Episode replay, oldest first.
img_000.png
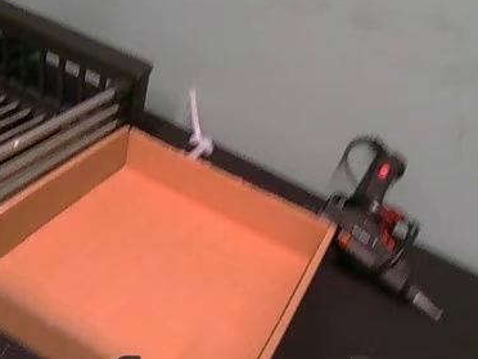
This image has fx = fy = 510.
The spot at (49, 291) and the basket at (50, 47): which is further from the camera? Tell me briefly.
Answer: The farther one is the basket at (50, 47).
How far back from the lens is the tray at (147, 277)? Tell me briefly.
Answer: About 35.9 cm from the camera.
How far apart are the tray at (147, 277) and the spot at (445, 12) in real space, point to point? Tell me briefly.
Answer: ~30.1 cm
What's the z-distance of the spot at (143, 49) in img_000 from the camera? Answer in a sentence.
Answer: The camera is 53.8 cm from the spot at (143, 49) in img_000.
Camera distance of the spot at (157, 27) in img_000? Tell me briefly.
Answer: Somewhere near 52.0 cm.
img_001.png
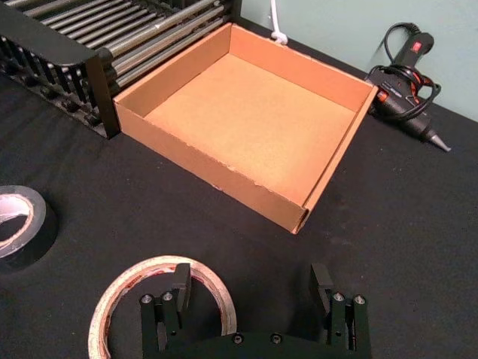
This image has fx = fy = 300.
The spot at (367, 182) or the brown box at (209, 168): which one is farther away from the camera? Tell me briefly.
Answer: The spot at (367, 182), I'd say.
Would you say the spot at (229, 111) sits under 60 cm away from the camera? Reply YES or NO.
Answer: YES
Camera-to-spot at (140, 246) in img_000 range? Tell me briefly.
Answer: Roughly 38.3 cm.
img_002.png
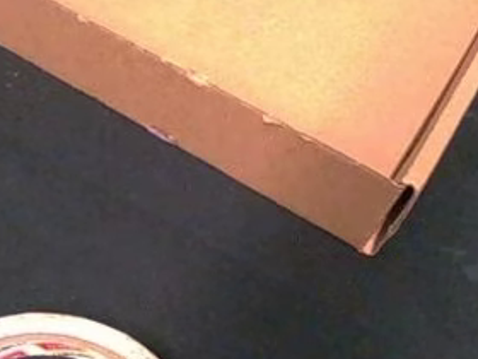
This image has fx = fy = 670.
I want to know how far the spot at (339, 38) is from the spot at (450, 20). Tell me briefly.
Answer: Approximately 4.9 cm.
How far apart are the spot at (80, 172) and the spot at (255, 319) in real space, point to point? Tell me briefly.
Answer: Just about 7.5 cm.
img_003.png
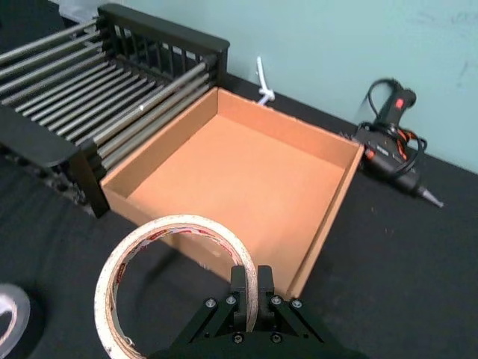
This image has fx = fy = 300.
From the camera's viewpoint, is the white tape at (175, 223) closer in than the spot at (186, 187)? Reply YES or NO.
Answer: YES
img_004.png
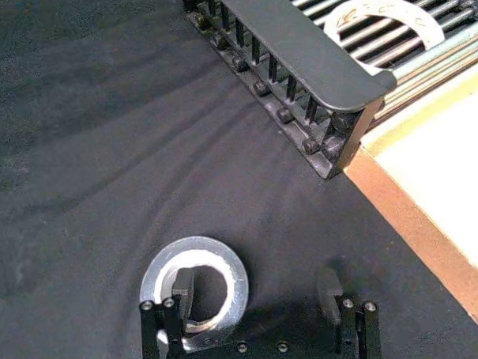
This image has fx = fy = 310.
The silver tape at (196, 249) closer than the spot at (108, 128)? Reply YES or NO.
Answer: YES
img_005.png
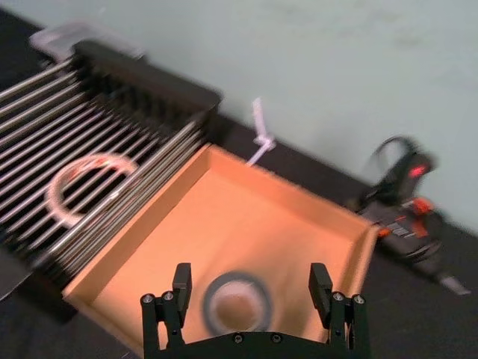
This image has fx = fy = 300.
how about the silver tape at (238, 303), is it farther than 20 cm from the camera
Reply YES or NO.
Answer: YES
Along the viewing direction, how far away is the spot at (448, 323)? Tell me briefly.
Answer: About 26.9 cm from the camera.
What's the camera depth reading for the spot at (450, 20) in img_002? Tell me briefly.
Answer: 28.2 cm or so.
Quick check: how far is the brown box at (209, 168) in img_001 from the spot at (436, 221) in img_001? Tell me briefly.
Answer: Just about 21.8 cm.
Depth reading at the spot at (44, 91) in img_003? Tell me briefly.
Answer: The spot at (44, 91) in img_003 sits about 40.1 cm away.
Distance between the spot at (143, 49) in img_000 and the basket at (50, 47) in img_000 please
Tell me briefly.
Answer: About 11.3 cm, straight-line.
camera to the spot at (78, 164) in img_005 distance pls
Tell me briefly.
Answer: Roughly 32.6 cm.
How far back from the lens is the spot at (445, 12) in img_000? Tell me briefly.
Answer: It's about 40.0 cm away.
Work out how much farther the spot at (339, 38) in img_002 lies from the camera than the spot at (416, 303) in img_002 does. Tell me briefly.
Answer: Estimated 5.7 cm.
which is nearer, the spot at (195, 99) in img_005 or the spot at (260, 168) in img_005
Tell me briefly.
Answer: The spot at (195, 99) in img_005, I think.
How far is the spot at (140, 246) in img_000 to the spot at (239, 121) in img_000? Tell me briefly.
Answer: The distance is about 19.0 cm.
